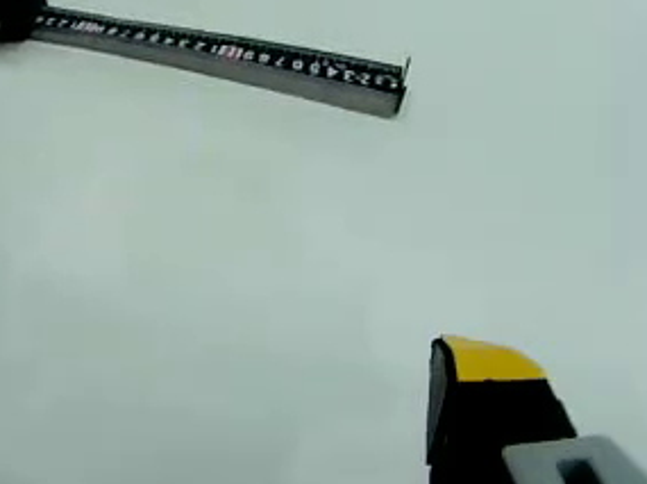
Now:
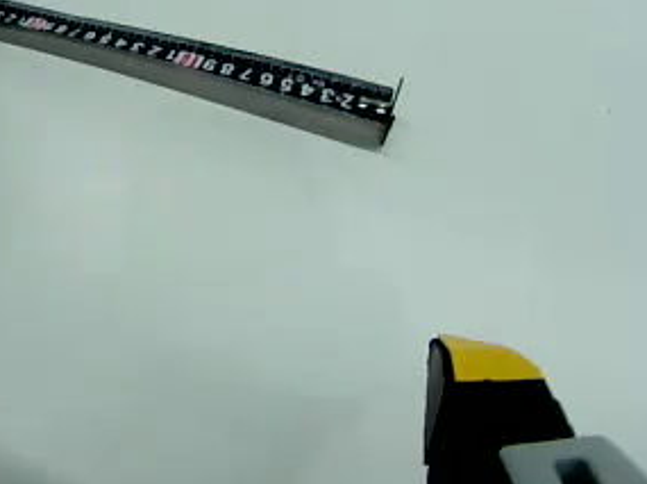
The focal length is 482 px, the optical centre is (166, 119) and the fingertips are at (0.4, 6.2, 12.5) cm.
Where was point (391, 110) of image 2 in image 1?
[402, 84]
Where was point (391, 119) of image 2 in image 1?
[403, 92]
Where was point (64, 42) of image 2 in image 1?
[115, 42]
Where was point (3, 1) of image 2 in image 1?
[52, 8]
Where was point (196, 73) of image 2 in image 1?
[237, 63]
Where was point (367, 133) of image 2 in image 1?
[383, 105]
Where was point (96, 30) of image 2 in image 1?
[145, 31]
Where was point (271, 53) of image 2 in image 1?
[299, 43]
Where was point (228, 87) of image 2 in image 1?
[264, 74]
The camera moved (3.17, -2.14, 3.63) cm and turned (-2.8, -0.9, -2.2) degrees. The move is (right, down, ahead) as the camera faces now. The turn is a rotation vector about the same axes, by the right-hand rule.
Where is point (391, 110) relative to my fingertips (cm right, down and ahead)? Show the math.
Match in image 1: (402, 84)
Lens distortion: noticeable, but triangulation still works here
Corrected for the turn = (402, 84) rotated by (2.8, 0.9, 2.2) degrees = (414, 69)
Shift in y = 69 − 110 = -41 px
Pixels from centre = 69 − 119 = -50 px
Depth = (focal length × move down − pixels from centre × move ahead) ÷ shift = (482 × (-2.14) − (-50) × 3.63) ÷ (-41) = (-1031.48 − (-181.5)) ÷ (-41) = -849.98 ÷ (-41) = 20.7 cm
Right of the camera ≈ 10.5 cm
Down from the camera ≈ -0.4 cm
Offset = (right, down, depth) − fingertips = (10.5, -0.4, 20.7) − (0.4, 6.2, 12.5) = (10.1, -6.6, 8.2) cm
Is that point where the fingertips would close? no
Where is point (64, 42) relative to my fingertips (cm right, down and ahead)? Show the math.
Match in image 1: (115, 42)
Lens distortion: small
Corrected for the turn = (115, 42) rotated by (2.8, 0.9, 2.2) degrees = (126, 16)
Shift in x = 126 − 64 = 62 px
Pixels from centre = 126 − 166 = -40 px
Depth = (focal length × move right − pixels from centre × move ahead) ÷ shift = (482 × 3.17 − (-40) × 3.63) ÷ 62 = (1527.94 − (-145.2)) ÷ 62 = 1673.14 ÷ 62 = 27.0 cm
Right of the camera ≈ -5.9 cm
Down from the camera ≈ -4.4 cm
Offset = (right, down, depth) − fingertips = (-5.9, -4.4, 27.0) − (0.4, 6.2, 12.5) = (-6.3, -10.6, 14.5) cm
Is that point where the fingertips would close? no
